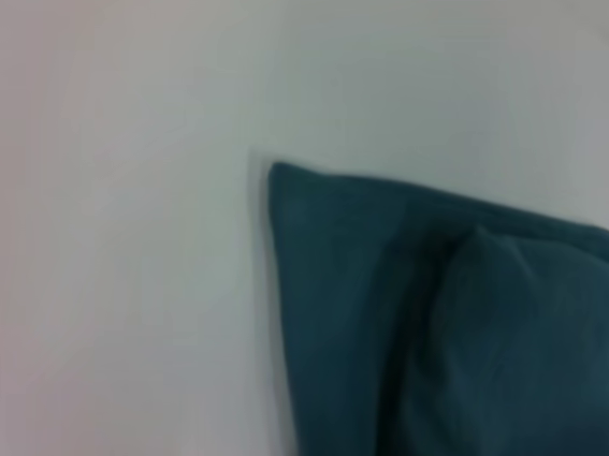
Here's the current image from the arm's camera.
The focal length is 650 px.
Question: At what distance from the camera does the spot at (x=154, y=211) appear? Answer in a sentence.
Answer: Relative to the camera, the spot at (x=154, y=211) sits at a depth of 191 millimetres.

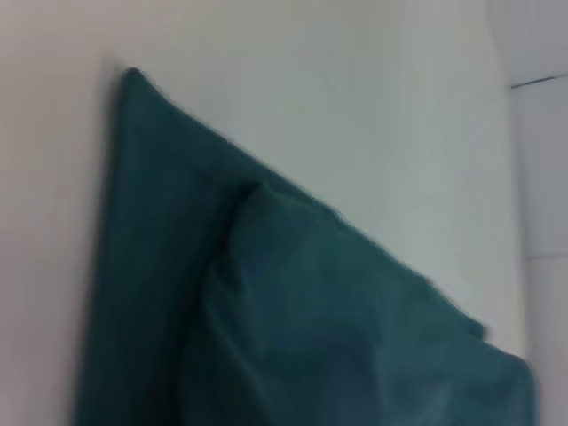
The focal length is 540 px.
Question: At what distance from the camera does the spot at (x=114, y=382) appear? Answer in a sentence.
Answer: Relative to the camera, the spot at (x=114, y=382) sits at a depth of 196 millimetres.

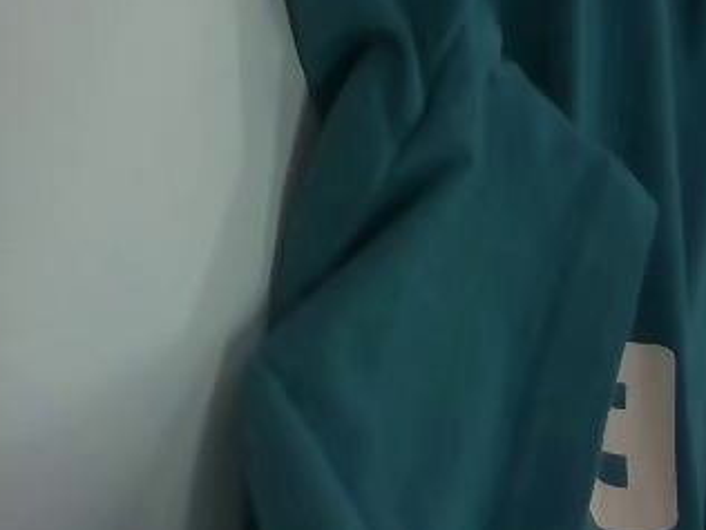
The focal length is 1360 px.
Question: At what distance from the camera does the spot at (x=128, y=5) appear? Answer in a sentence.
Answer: Relative to the camera, the spot at (x=128, y=5) sits at a depth of 236 millimetres.

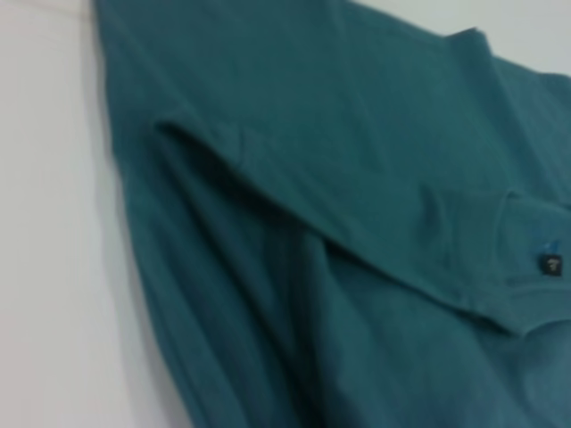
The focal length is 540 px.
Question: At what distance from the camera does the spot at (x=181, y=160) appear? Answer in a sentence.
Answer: Relative to the camera, the spot at (x=181, y=160) sits at a depth of 257 millimetres.

